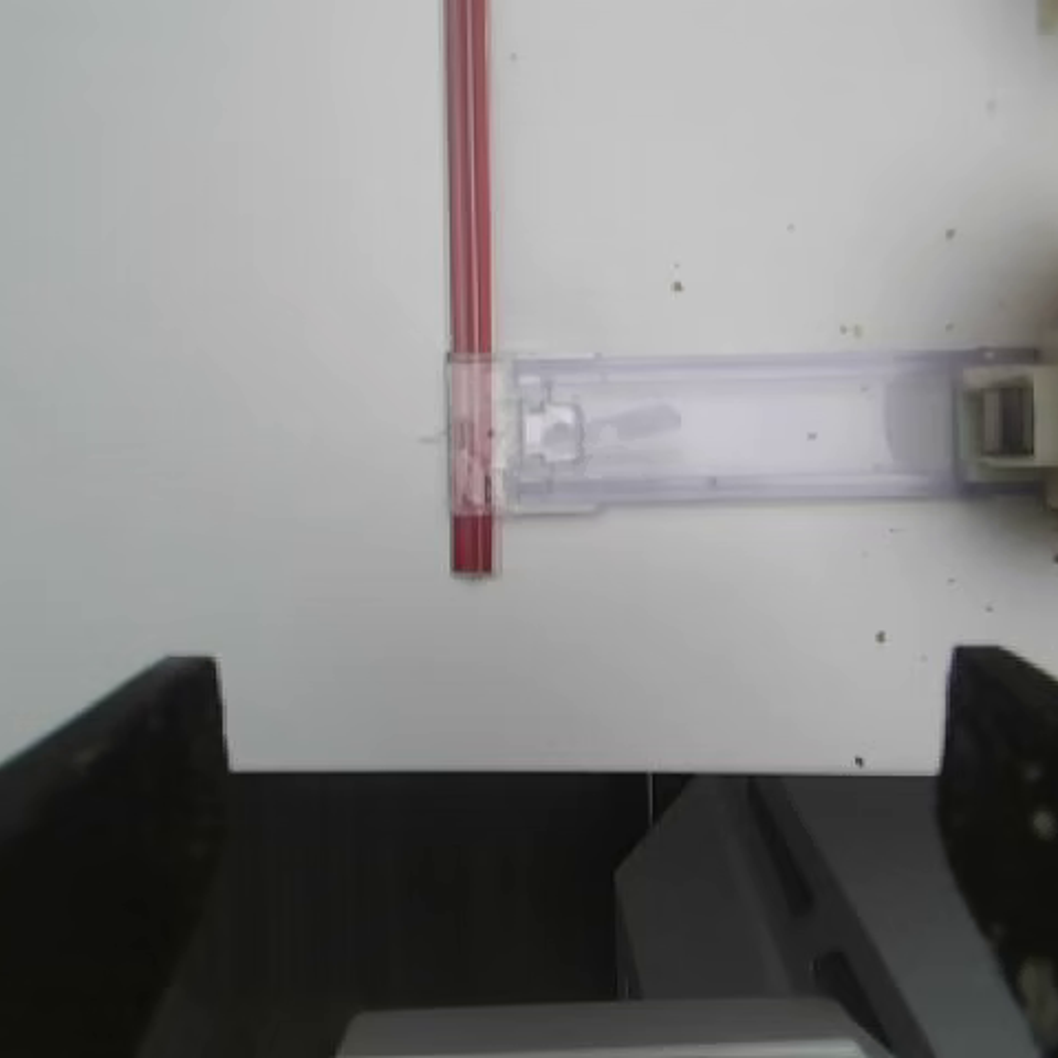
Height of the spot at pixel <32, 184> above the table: 0 millimetres
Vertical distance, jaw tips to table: 143 millimetres
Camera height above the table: 263 millimetres
